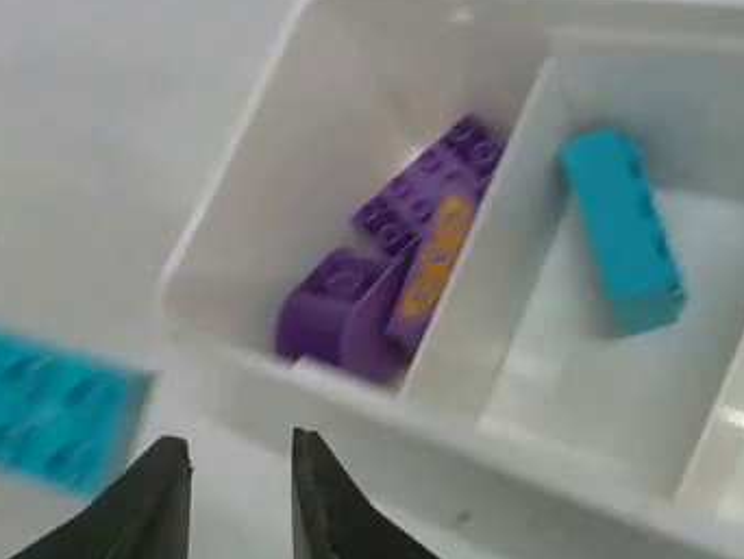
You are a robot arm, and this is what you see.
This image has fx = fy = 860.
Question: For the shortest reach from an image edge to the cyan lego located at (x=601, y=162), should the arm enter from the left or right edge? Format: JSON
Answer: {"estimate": "right"}

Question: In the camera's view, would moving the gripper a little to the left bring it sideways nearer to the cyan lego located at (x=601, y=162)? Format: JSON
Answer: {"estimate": "no"}

